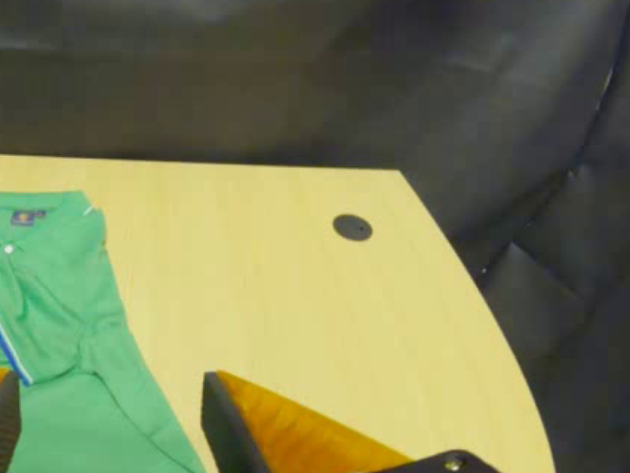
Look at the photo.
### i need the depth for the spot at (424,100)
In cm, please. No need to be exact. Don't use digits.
sixty-eight centimetres

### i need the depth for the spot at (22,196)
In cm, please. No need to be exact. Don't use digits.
fifty-one centimetres

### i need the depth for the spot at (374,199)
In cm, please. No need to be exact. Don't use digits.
seventy-one centimetres

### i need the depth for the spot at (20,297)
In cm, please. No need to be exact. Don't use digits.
thirty-nine centimetres

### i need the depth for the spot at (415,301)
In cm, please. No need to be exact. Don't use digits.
fifty-six centimetres

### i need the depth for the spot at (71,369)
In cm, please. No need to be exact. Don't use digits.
thirty-six centimetres

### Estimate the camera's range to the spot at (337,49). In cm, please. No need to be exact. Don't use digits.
fifty-nine centimetres

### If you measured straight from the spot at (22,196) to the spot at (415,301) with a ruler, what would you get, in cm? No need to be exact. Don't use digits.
fifty-one centimetres

